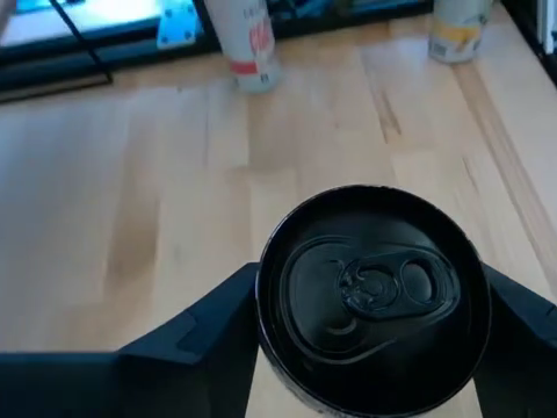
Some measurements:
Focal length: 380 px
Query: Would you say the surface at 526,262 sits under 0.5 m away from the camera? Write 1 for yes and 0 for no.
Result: 1
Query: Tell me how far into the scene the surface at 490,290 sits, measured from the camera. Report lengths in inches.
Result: 3.2 in.
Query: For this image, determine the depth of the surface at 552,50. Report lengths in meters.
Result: 0.394 m.
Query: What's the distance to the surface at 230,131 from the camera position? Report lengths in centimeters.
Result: 42.3 cm.
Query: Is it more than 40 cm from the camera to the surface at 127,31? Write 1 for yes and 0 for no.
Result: 1
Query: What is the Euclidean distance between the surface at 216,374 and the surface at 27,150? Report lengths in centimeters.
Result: 50.2 cm.
